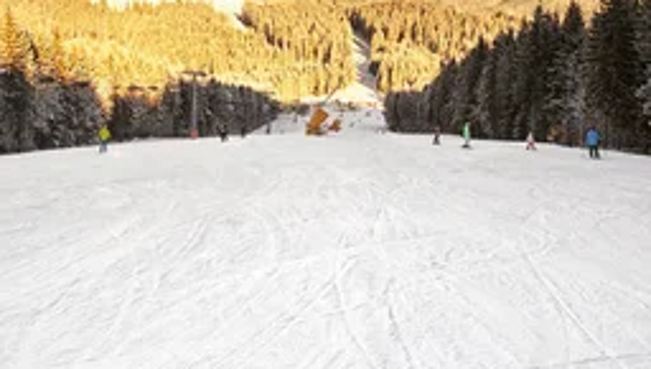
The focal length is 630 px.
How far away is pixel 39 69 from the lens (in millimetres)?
59802

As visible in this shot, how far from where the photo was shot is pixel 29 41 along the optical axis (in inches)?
2264

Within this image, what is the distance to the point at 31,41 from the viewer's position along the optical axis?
198 feet

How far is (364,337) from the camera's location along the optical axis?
5.07 meters

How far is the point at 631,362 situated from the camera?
4.55m

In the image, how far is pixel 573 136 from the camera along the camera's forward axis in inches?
2168

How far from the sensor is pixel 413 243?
855cm

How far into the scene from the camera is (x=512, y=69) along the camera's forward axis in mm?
67646

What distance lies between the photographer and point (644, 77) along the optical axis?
4226 centimetres
